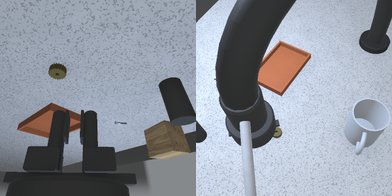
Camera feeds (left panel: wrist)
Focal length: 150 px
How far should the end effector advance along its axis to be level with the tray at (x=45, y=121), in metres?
To be level with the tray at (x=45, y=121), the gripper must still advance 0.103 m.

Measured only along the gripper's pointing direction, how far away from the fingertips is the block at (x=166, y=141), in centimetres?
Along where the gripper points, the separation between its tips and the block at (x=166, y=141) is 5.7 cm.

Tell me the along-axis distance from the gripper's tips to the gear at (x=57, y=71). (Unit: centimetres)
In the pointing direction, the distance still to close between the jaws and the gear at (x=57, y=71) is 8.6 cm.

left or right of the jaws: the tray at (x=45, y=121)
Aligning the TCP with the tray at (x=45, y=121) requires a shift to the left.

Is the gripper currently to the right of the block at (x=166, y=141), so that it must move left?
nope

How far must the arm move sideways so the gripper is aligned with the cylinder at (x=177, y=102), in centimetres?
Measured left/right from the fingertips, the cylinder at (x=177, y=102) sits 13.8 cm right.

